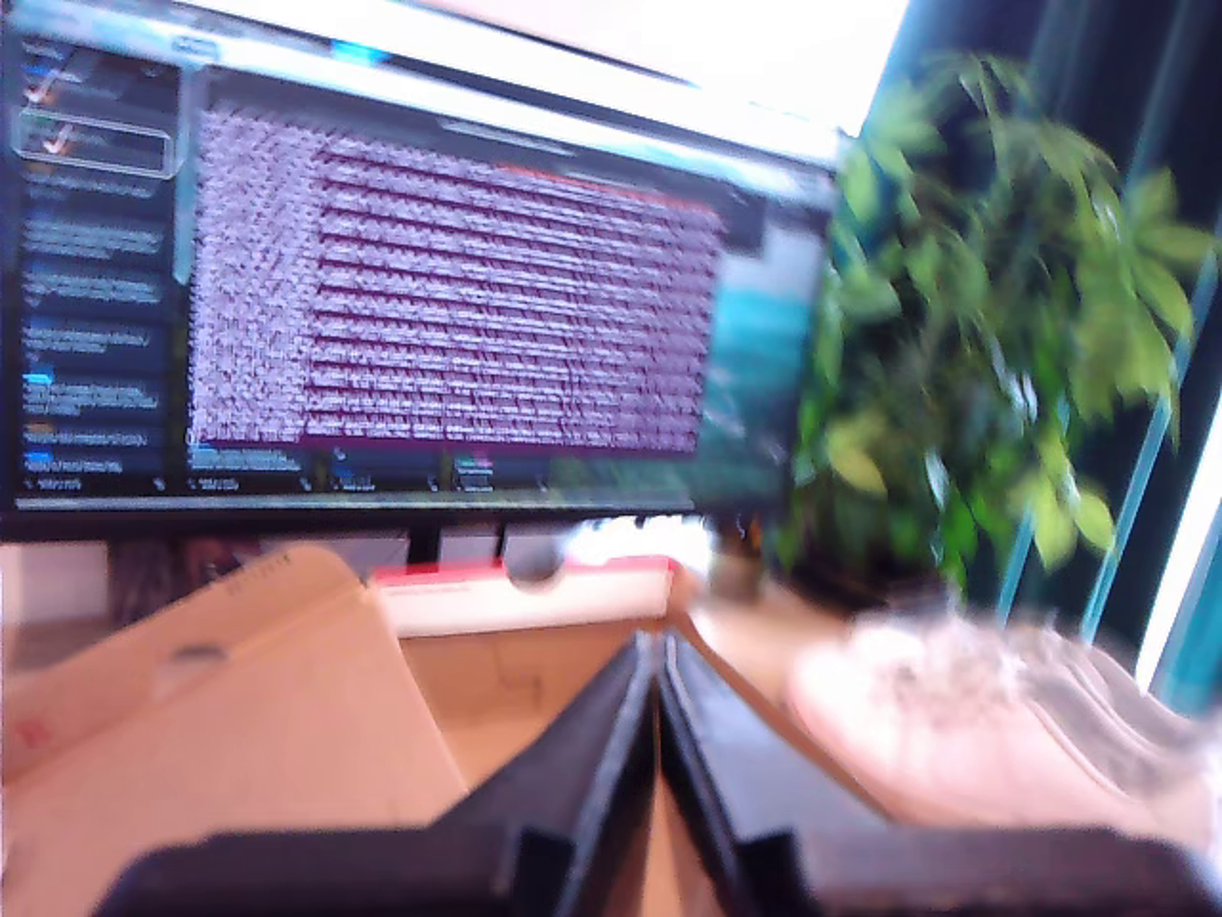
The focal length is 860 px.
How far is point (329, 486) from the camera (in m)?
0.55
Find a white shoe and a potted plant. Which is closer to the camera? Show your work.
White shoe: at (936, 749), depth ≈ 61.1 cm
Potted plant: at (1003, 300), depth ≈ 80.7 cm
Compare the depths: 61.1 < 80.7
Answer: white shoe
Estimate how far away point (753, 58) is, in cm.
67.5
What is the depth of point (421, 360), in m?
0.56
